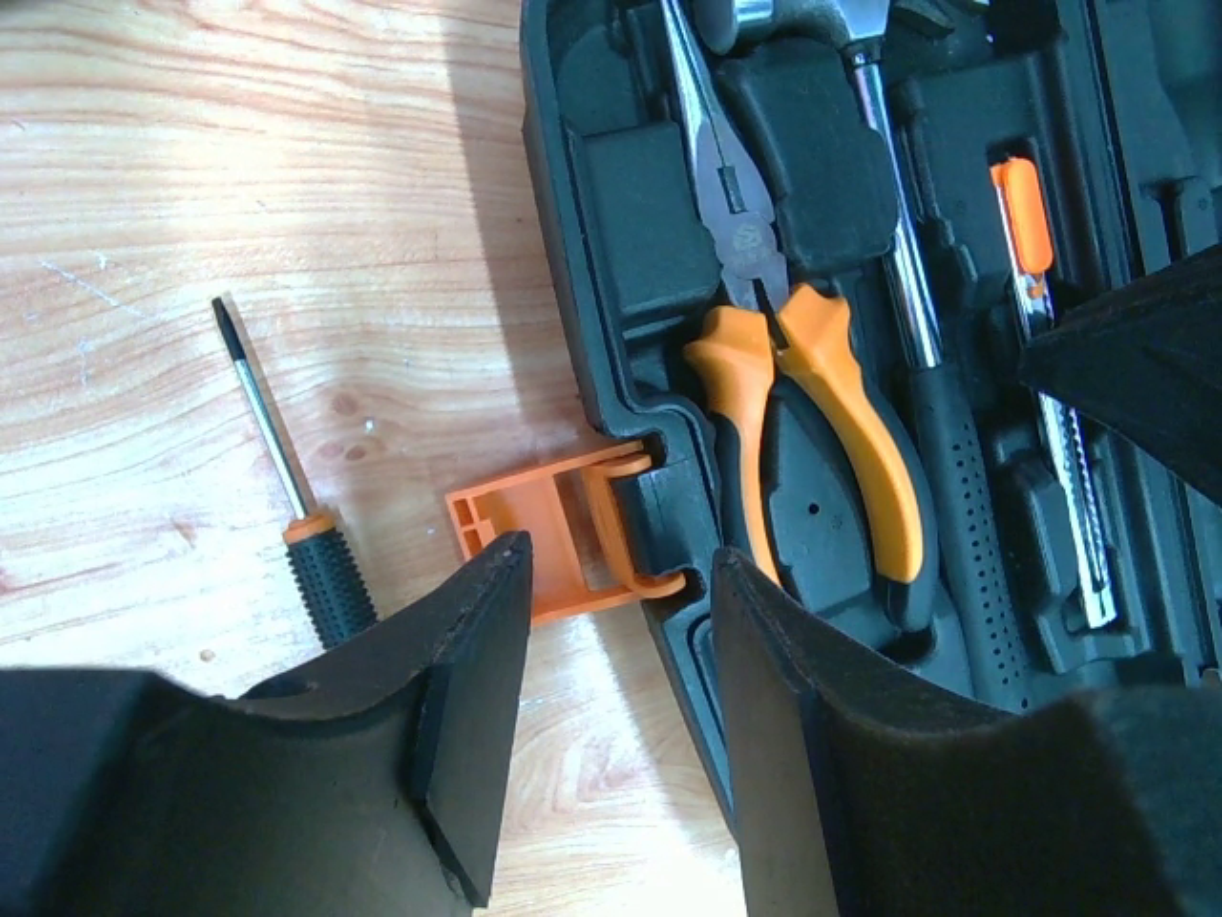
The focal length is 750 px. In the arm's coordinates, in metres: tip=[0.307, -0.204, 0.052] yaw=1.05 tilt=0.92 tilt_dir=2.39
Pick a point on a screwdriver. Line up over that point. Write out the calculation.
Screwdriver: pixel (333, 591)
Where the gripper would land: (581, 542)
Gap right in the picture ≈ -0.056 m
Gap up in the picture ≈ -0.010 m
Picture right, in the arm's axes = (cos(yaw), sin(yaw)) = (cos(1.05), sin(1.05)) = (0.498, 0.867)
Picture up, in the arm's axes = (-sin(yaw), cos(yaw)) = (-0.867, 0.498)
Move = gap right × picture right + gap up × picture up = -0.056 × (0.498, 0.867) + (-0.010) × (-0.867, 0.498) = (-0.019, -0.054) m
Goal = tip + move = (0.307, -0.204) + (-0.019, -0.054) = (0.288, -0.258) m
Length of the move = √((-0.019)² + (-0.054)²) = 0.057 m
Lined up already (within 0.02 m)? 0.057 ≥ 0.02, so no
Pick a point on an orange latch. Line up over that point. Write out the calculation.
Orange latch: pixel (524, 497)
Where the gripper would land: (581, 542)
Gap right in the picture ≈ -0.015 m
Gap up in the picture ≈ 0.011 m
Picture right, in the arm's axes = (cos(yaw), sin(yaw)) = (cos(1.05), sin(1.05)) = (0.498, 0.867)
Picture up, in the arm's axes = (-sin(yaw), cos(yaw)) = (-0.867, 0.498)
Move = gap right × picture right + gap up × picture up = -0.015 × (0.498, 0.867) + 0.011 × (-0.867, 0.498) = (-0.017, -0.008) m
Goal = tip + move = (0.307, -0.204) + (-0.017, -0.008) = (0.290, -0.212) m
Length of the move = √((-0.017)² + (-0.008)²) = 0.019 m
Lined up already (within 0.02 m)? 0.019 < 0.02, so yes
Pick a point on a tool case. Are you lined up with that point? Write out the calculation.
Tool case: pixel (1100, 90)
Where the gripper would land: (581, 542)
Gap right in the picture ≈ 0.128 m
Gap up in the picture ≈ 0.120 m
Picture right, in the arm's axes = (cos(yaw), sin(yaw)) = (cos(1.05), sin(1.05)) = (0.498, 0.867)
Picture up, in the arm's axes = (-sin(yaw), cos(yaw)) = (-0.867, 0.498)
Move = gap right × picture right + gap up × picture up = 0.128 × (0.498, 0.867) + 0.120 × (-0.867, 0.498) = (-0.040, 0.171) m
Goal = tip + move = (0.307, -0.204) + (-0.040, 0.171) = (0.267, -0.033) m
Length of the move = √((-0.040)² + 0.171²) = 0.176 m
Lined up (within 0.02 m)? 0.176 ≥ 0.02, so no
